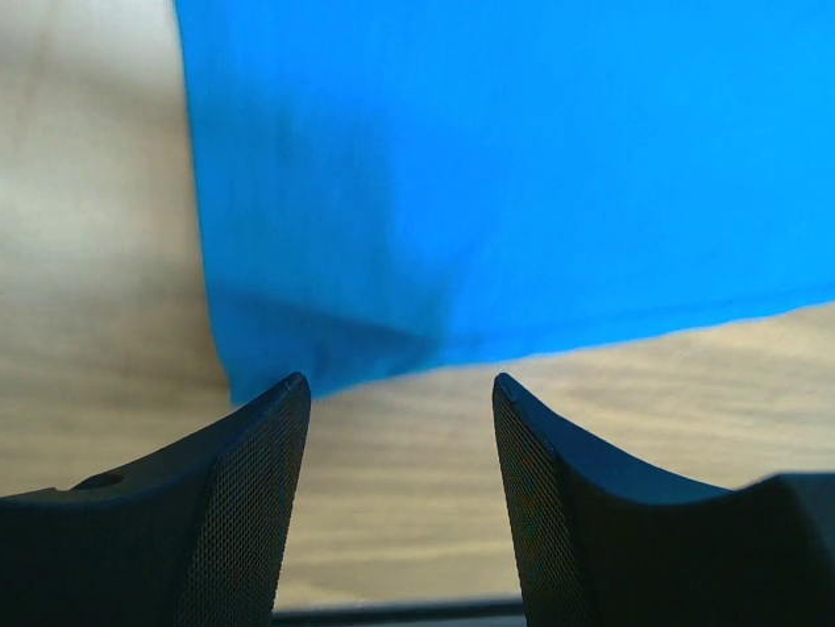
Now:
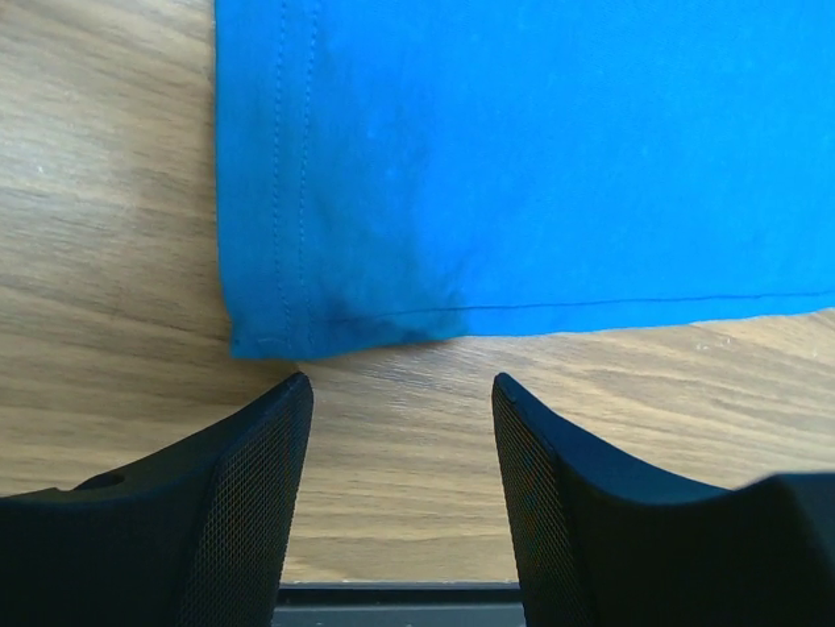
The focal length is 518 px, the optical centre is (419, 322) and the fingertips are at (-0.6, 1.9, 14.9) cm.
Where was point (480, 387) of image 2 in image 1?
[466, 411]
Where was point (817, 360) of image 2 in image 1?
[799, 359]
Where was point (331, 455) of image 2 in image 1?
[334, 484]
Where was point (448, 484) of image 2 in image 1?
[446, 504]
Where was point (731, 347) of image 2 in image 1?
[709, 353]
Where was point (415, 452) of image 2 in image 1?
[412, 477]
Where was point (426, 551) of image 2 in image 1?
[431, 569]
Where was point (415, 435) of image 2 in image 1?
[411, 460]
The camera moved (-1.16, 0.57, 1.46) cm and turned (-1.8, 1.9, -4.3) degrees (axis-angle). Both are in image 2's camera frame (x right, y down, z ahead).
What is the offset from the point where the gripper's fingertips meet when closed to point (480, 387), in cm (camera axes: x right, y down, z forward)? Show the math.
Same point in image 1: (466, 411)
Lens distortion: small
Without the rotation = (466, 411) rotated by (1.8, -1.9, 4.3) degrees = (442, 397)
Disparity in x = 442 - 480 = -38 px
Pixels from centre = 442 - 419 = 23 px
Depth = (focal length * move right - pixels from centre * move ahead) / disparity = (518 * (-1.16) - 23 * 1.46) / (-38) = (-600.88 - 33.58) / (-38) = -634.46 / (-38) = 16.7 cm
Right of the camera = (x - centre x) * depth / focal length = (480 - 419) * 16.7 / 518 = 2.0 cm
Down from the camera = (y - centre y) * depth / focal length = (387 - 322) * 16.7 / 518 = 2.1 cm
From the fingertips = (right, down, depth) - fingertips = (2.0, 2.1, 16.7) - (-0.6, 1.9, 14.9) = (2.6, 0.2, 1.8) cm
Would the fingertips close on that exact spot? maybe
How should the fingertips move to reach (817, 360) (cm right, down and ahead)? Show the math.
Same point in image 1: (799, 359)
Lens distortion: small
Without the rotation = (799, 359) rotated by (1.8, -1.9, 4.3) degrees = (769, 369)
Disparity in x = 769 - 817 = -48 px
Pixels from centre = 769 - 419 = 350 px
Depth = (focal length * move right - pixels from centre * move ahead) / disparity = (518 * (-1.16) - 350 * 1.46) / (-48) = (-600.88 - 511) / (-48) = -1111.88 / (-48) = 23.2 cm
Right of the camera ~ 18.1 cm
Down from the camera ~ 1.7 cm
From the fingertips = (right, down, depth) - fingertips = (18.1, 1.7, 23.2) - (-0.6, 1.9, 14.9) = (18.7, -0.2, 8.3) cm
Would the fingertips close on that exact spot? no
